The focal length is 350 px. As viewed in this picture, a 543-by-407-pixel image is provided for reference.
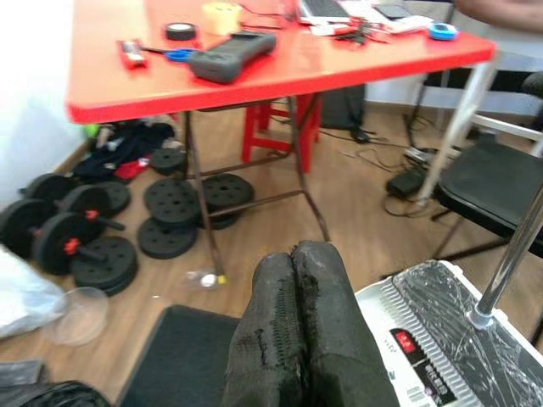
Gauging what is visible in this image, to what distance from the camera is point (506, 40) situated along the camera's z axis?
1.071 metres

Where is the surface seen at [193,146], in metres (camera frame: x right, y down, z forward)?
(-0.266, -0.184, 1.126)

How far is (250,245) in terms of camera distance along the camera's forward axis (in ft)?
4.189

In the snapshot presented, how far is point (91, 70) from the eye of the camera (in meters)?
0.642

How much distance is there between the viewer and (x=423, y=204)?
4.930 feet

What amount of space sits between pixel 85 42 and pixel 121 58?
15.6 centimetres

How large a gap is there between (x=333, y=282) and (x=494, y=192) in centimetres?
104.4

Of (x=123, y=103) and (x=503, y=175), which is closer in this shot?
(x=123, y=103)

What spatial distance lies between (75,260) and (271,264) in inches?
47.93

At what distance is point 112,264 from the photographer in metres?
1.105

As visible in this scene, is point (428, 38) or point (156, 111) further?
point (428, 38)

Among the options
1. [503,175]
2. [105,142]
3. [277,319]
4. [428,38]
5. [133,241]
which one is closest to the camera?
[277,319]

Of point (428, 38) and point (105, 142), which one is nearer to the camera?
point (428, 38)

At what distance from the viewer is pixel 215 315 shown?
3.463 feet

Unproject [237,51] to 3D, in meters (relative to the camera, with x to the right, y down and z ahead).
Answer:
(-0.067, -0.269, 0.613)

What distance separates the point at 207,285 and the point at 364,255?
0.580 metres

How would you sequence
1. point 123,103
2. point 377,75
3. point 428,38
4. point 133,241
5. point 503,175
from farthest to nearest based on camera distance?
point 133,241, point 503,175, point 428,38, point 377,75, point 123,103

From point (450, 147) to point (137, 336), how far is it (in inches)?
50.97

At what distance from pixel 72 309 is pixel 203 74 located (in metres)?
0.857

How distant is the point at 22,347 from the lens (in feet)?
3.164

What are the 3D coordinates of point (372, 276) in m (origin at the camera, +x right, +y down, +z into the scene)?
(0.341, 0.261, 1.218)

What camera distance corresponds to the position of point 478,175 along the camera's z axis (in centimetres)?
99.2

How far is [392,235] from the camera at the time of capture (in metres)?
1.372
